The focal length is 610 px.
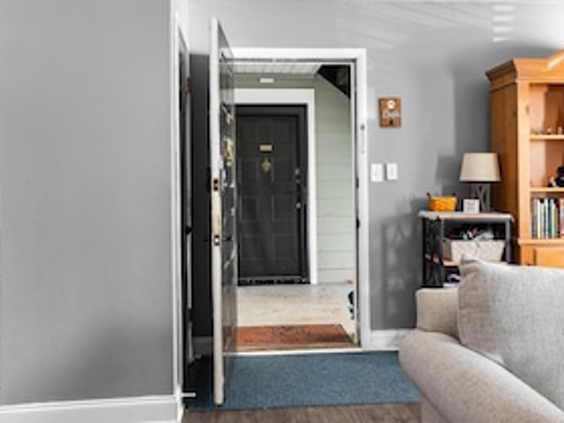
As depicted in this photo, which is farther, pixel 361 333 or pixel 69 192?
pixel 361 333

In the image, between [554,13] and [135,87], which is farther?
[554,13]

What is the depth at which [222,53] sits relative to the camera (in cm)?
351

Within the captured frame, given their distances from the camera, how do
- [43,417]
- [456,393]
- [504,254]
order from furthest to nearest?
[504,254] > [43,417] > [456,393]

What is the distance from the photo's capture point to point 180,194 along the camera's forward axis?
11.5 feet

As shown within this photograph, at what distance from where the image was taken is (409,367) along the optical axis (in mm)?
1890

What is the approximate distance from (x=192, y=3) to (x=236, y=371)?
255 centimetres

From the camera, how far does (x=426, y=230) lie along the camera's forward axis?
4.40 meters

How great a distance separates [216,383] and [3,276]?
3.96 feet

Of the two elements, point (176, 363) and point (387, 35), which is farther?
point (387, 35)

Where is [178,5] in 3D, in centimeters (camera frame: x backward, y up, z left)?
(-347, 120, 60)

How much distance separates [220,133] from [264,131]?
3.83 m

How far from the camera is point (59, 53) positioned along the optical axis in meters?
3.03

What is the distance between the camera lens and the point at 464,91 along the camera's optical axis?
14.8 ft

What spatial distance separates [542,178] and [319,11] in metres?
2.05

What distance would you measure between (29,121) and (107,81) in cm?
44

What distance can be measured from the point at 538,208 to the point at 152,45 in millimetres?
2837

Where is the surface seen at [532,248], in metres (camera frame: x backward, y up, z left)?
(-4.12, -0.24, -1.69)

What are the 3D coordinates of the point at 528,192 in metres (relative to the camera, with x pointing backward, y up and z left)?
(-4.13, 0.14, -1.67)

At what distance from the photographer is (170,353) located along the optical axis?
3133mm

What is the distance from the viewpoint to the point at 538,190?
4244 millimetres

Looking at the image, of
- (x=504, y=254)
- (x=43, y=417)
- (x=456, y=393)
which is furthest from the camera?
(x=504, y=254)

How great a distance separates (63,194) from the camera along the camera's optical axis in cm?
306
